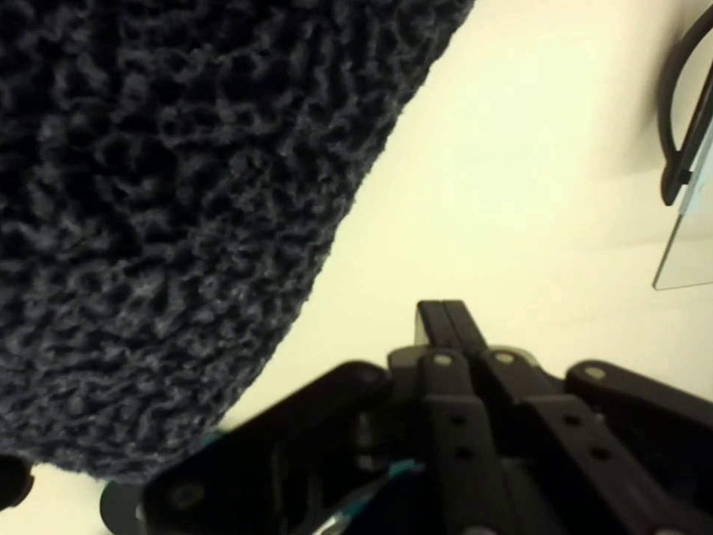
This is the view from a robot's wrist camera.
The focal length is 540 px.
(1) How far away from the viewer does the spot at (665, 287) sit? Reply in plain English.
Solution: Approximately 42.3cm.
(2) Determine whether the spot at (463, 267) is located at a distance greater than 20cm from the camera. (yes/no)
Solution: Yes.
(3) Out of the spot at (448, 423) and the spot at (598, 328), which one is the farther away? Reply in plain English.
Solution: The spot at (598, 328) is the farther one.
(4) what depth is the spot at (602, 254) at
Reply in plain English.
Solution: About 39.2cm.
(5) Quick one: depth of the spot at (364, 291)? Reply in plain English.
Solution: It's roughly 36.4cm from the lens.
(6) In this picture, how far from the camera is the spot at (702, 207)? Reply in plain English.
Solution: Maybe 38.5cm.
